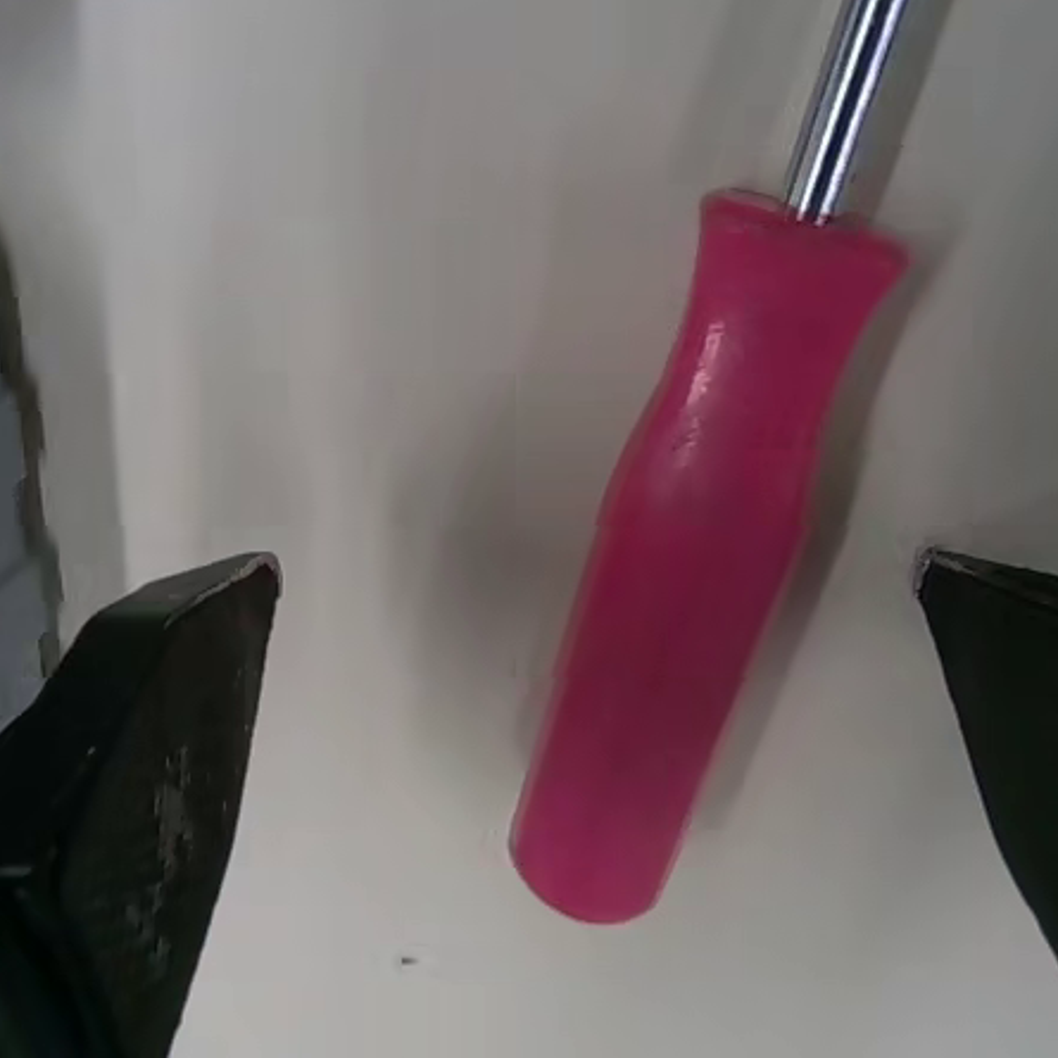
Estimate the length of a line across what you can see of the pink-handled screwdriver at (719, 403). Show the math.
True span ≈ 1.7 cm
Edges: (660, 381), (815, 439)
Apparent span = √((815 − 660)² + (439 − 381)²) = 165 px
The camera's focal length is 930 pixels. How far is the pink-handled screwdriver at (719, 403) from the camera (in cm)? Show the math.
Distance = focal length × true span ÷ apparent span = 930 × 1.7 ÷ 165 = 9.6 cm
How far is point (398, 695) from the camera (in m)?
0.135
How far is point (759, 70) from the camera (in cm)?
8.9
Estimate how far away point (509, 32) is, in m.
0.094
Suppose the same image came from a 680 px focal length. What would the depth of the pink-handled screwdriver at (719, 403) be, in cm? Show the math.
Distance = focal length × true span ÷ apparent span = 680 × 1.7 ÷ 165 = 7.0 cm
